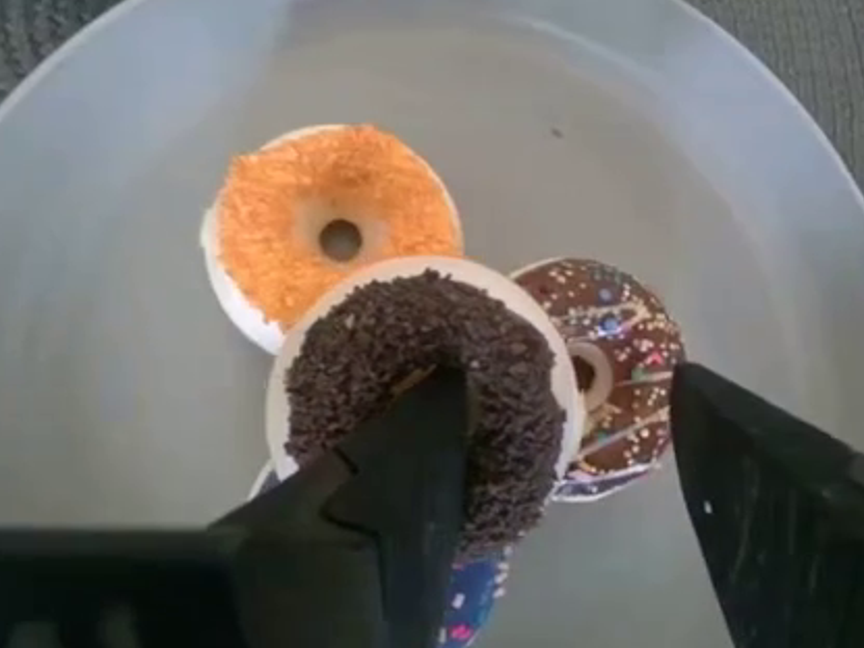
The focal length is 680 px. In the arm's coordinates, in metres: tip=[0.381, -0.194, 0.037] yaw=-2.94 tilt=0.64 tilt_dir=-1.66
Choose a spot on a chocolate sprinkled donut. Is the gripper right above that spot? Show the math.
Chocolate sprinkled donut: at (379, 345)
Going straight down, the gripper lands at: (563, 409)
Gap right in the picture ≈ -0.030 m
Gap up in the picture ≈ 0.008 m
Picture right, in the arm's axes = (cos(yaw), sin(yaw)) = (cos(-2.94), sin(-2.94)) = (-0.980, -0.200)
Picture up, in the arm's axes = (-sin(yaw), cos(yaw)) = (0.200, -0.980)
Move = gap right · picture right + gap up · picture up = -0.030 · (-0.980, -0.200) + 0.008 · (0.200, -0.980) = (0.031, -0.002) m
New position = tip + move = (0.381, -0.194) + (0.031, -0.002) = (0.412, -0.196) m
Distance to move = √(0.031² + (-0.002)²) = 0.031 m
Lined up (within 0.02 m)? 0.031 ≥ 0.02, so no
